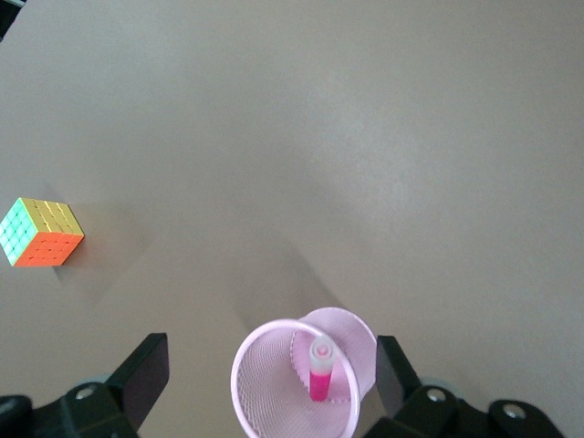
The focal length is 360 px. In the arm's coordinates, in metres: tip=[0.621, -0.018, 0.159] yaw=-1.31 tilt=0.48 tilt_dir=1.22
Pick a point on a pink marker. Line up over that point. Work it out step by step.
Pink marker: pixel (318, 370)
Spot straight below the gripper: (314, 339)
Gap right in the picture ≈ 0.000 m
Gap up in the picture ≈ -0.020 m
Picture right, in the arm's axes = (cos(yaw), sin(yaw)) = (cos(-1.31), sin(-1.31)) = (0.258, -0.966)
Picture up, in the arm's axes = (-sin(yaw), cos(yaw)) = (0.966, 0.258)
Move = gap right × picture right + gap up × picture up = 0.000 × (0.258, -0.966) + (-0.020) × (0.966, 0.258) = (-0.019, -0.005) m
New position = tip + move = (0.621, -0.018) + (-0.019, -0.005) = (0.602, -0.023) m
Length of the move = √((-0.019)² + (-0.005)²) = 0.01965 m
Already lined up (within 0.02 m)? 0.01965 < 0.02, so yes
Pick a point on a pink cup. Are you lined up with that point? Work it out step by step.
Pink cup: pixel (273, 392)
Spot straight below the gripper: (314, 339)
Gap right in the picture ≈ -0.055 m
Gap up in the picture ≈ -0.050 m
Picture right, in the arm's axes = (cos(yaw), sin(yaw)) = (cos(-1.31), sin(-1.31)) = (0.258, -0.966)
Picture up, in the arm's axes = (-sin(yaw), cos(yaw)) = (0.966, 0.258)
Move = gap right × picture right + gap up × picture up = -0.055 × (0.258, -0.966) + (-0.050) × (0.966, 0.258) = (-0.062, 0.040) m
New position = tip + move = (0.621, -0.018) + (-0.062, 0.040) = (0.559, 0.022) m
Length of the move = √((-0.062)² + 0.040²) = 0.074 m
Lined up (within 0.02 m)? 0.074 ≥ 0.02, so no
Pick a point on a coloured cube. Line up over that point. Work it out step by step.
Coloured cube: pixel (41, 233)
Spot straight below the gripper: (314, 339)
Gap right in the picture ≈ -0.345 m
Gap up in the picture ≈ 0.098 m
Picture right, in the arm's axes = (cos(yaw), sin(yaw)) = (cos(-1.31), sin(-1.31)) = (0.258, -0.966)
Picture up, in the arm's axes = (-sin(yaw), cos(yaw)) = (0.966, 0.258)
Move = gap right × picture right + gap up × picture up = -0.345 × (0.258, -0.966) + 0.098 × (0.966, 0.258) = (0.006, 0.359) m
New position = tip + move = (0.621, -0.018) + (0.006, 0.359) = (0.627, 0.341) m
Length of the move = √(0.006² + 0.359²) = 0.359 m
Already lined up (within 0.02 m)? 0.359 ≥ 0.02, so no
